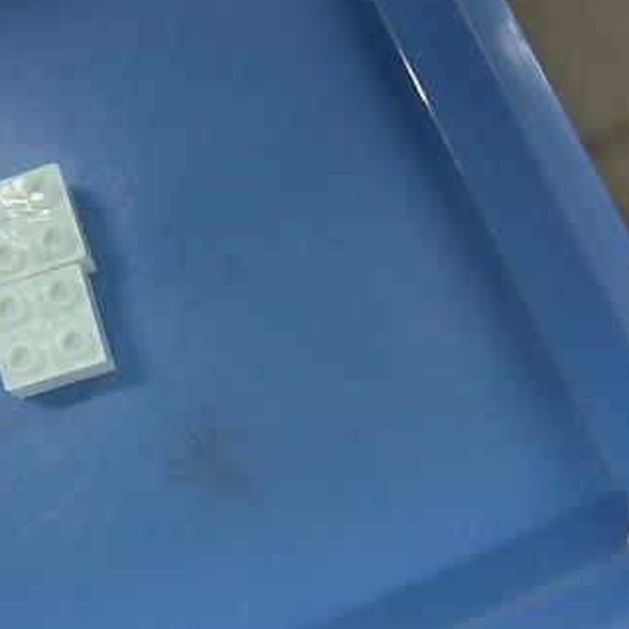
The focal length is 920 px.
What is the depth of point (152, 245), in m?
0.298
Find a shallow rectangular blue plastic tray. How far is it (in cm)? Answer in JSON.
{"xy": [405, 462], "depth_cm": 28.3}
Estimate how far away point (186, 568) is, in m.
0.282
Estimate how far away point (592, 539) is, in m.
0.277
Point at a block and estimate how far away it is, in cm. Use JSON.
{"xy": [46, 326], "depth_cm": 27.6}
